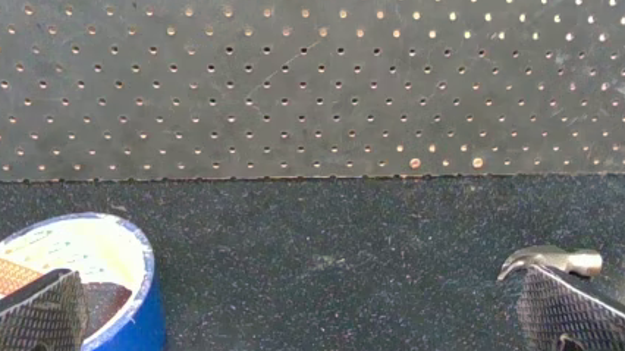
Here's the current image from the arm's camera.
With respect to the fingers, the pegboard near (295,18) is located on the left.
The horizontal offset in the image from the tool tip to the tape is 4.7 in left.
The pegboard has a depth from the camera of 12.6 in.
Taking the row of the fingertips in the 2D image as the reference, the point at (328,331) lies below it.
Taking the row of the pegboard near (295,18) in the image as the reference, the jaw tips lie below it.
